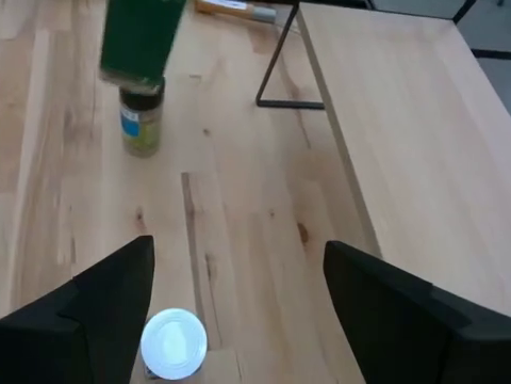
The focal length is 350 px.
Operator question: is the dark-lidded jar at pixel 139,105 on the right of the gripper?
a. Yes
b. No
b
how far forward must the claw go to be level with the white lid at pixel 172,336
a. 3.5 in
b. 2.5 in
a
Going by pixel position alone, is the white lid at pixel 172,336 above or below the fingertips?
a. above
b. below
b
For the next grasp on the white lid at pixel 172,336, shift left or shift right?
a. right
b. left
b
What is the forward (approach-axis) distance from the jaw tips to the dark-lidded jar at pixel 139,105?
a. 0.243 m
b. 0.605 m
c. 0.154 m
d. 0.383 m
a
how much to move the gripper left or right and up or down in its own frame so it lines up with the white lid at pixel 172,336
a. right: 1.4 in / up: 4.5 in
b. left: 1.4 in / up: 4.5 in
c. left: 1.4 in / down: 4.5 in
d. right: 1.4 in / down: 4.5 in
c
